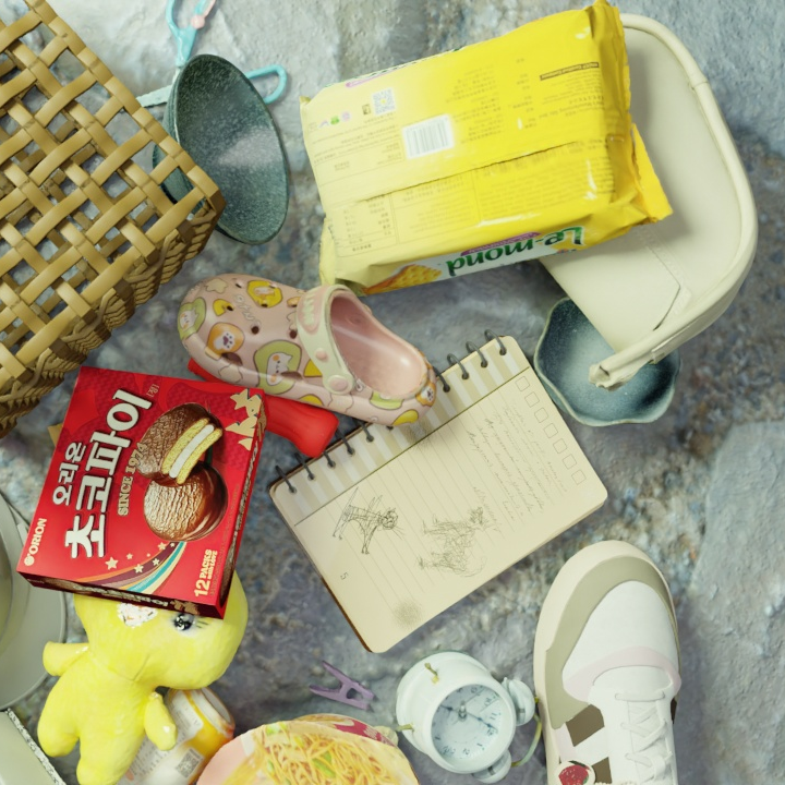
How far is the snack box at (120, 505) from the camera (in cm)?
67.8
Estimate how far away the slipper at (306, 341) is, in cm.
71.4
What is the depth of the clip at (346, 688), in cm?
77.1
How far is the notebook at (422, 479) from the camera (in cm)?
77.1
